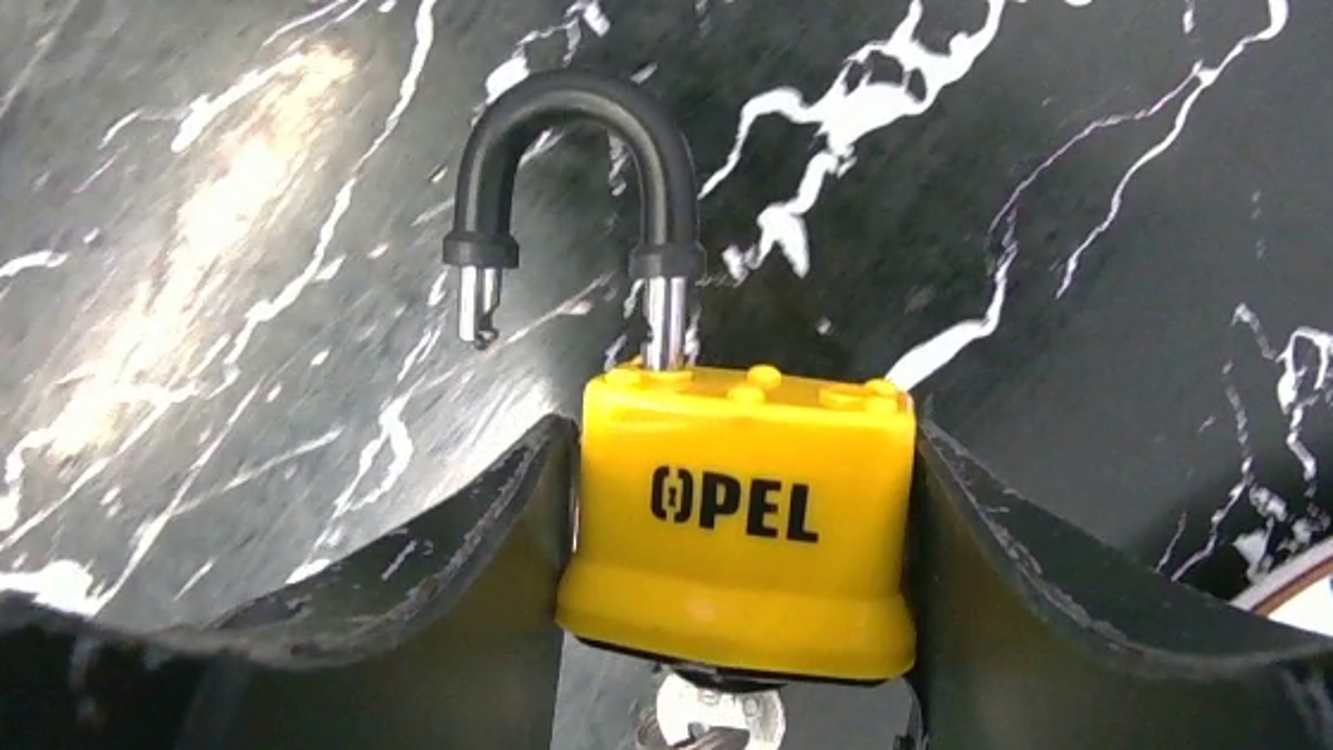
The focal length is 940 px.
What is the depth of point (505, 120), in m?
0.128
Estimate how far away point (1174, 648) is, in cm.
6.1
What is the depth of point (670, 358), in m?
0.128
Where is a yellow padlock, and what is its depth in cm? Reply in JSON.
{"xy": [739, 494], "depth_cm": 11.7}
